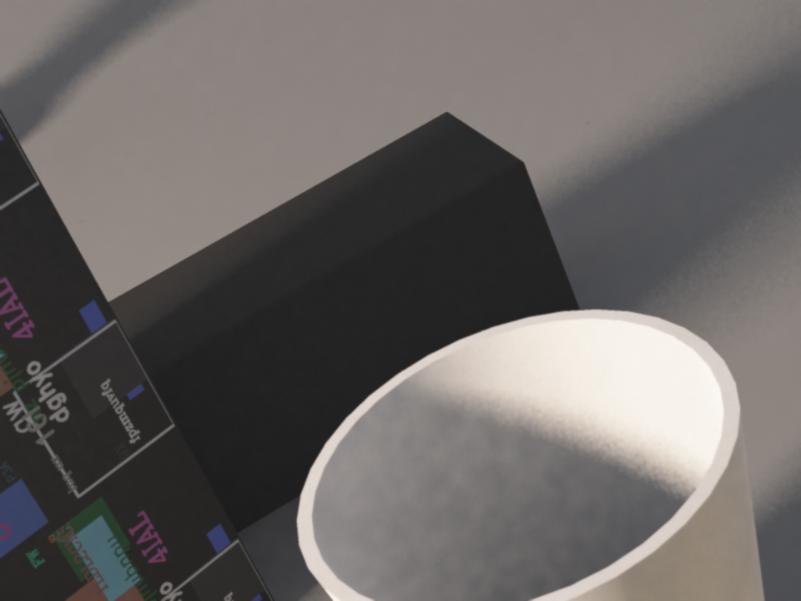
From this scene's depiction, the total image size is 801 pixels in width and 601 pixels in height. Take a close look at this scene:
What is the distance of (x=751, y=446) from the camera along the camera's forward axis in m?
0.424

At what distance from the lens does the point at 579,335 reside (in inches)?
13.56

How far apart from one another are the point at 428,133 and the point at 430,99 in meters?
0.159

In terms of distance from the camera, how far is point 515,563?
36.7 cm

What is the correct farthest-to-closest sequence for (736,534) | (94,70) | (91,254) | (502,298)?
(94,70) → (91,254) → (502,298) → (736,534)

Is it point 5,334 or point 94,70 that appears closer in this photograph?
point 5,334

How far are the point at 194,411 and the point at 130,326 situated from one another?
0.033 meters

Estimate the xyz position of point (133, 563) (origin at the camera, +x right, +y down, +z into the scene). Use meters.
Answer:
(-0.064, 0.063, 0.406)

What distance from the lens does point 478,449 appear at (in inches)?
14.08

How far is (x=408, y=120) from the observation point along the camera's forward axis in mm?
645

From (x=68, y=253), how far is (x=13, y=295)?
15 mm

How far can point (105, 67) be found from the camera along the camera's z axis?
2.664 feet

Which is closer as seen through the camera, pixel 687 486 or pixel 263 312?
pixel 687 486

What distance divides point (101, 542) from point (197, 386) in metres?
0.062

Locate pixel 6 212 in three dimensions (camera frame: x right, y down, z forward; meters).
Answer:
(-0.085, -0.019, 0.365)

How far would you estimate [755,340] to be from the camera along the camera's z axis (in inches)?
18.02

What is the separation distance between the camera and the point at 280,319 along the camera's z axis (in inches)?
17.76

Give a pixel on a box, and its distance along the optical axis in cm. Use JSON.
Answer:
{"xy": [339, 303], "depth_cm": 45.6}
